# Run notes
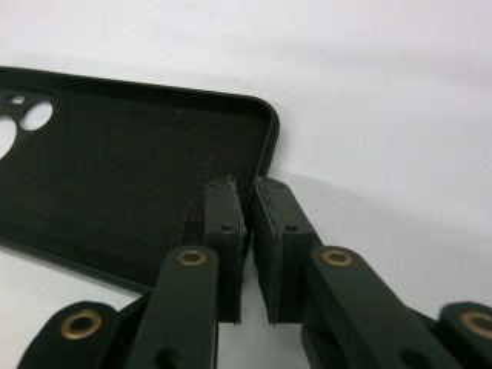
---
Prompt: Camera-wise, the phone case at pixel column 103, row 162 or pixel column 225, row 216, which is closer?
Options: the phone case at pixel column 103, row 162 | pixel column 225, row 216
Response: pixel column 225, row 216

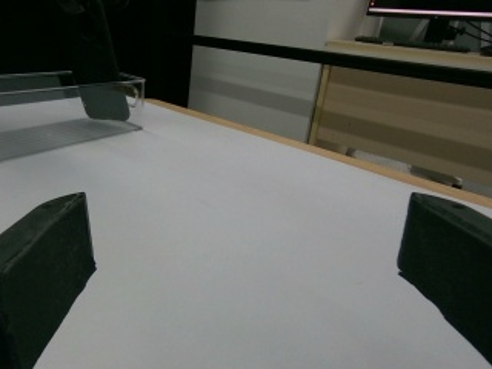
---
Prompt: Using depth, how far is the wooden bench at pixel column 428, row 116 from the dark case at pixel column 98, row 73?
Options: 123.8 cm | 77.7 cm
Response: 123.8 cm

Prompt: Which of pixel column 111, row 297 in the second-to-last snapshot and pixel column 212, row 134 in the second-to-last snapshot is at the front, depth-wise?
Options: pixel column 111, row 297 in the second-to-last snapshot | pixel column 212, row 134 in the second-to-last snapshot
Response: pixel column 111, row 297 in the second-to-last snapshot

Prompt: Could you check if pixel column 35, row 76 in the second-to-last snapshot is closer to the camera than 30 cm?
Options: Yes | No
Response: Yes

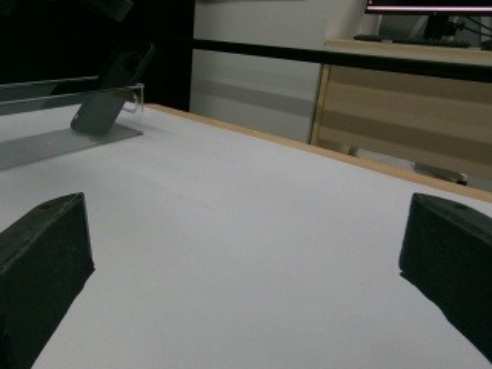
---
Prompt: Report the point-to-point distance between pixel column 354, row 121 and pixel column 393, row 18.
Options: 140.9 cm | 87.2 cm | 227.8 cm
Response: 87.2 cm

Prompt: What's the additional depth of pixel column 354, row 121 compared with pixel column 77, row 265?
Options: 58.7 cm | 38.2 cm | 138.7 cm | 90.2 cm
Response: 138.7 cm

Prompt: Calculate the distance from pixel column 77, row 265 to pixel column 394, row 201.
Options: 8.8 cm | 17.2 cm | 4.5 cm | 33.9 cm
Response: 33.9 cm

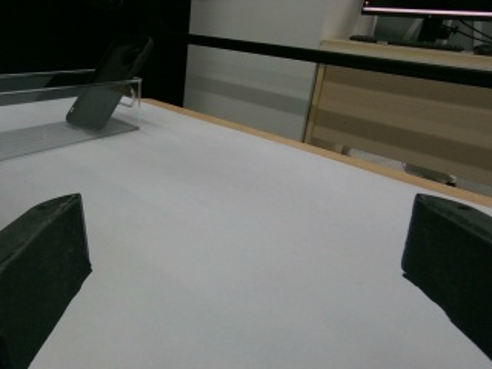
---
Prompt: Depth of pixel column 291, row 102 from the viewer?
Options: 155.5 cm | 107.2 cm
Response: 155.5 cm

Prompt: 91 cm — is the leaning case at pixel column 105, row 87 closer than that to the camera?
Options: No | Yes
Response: Yes

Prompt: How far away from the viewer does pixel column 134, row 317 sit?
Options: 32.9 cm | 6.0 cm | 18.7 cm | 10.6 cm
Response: 18.7 cm

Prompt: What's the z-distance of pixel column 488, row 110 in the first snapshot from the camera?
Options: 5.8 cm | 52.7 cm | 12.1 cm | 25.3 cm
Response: 12.1 cm

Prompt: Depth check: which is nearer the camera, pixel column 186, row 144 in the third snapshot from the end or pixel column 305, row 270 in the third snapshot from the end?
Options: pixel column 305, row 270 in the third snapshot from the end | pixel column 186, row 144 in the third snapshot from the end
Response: pixel column 305, row 270 in the third snapshot from the end

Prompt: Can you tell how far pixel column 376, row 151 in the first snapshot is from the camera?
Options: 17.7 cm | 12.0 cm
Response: 12.0 cm

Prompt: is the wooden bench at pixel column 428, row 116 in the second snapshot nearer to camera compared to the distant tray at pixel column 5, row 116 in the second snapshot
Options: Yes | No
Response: No

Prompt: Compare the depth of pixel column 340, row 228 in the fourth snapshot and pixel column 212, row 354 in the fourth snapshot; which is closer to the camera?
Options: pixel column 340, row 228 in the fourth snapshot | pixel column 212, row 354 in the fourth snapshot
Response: pixel column 212, row 354 in the fourth snapshot

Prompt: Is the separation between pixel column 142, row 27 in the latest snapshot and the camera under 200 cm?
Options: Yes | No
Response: Yes

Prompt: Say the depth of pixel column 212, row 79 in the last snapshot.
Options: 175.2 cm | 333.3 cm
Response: 175.2 cm

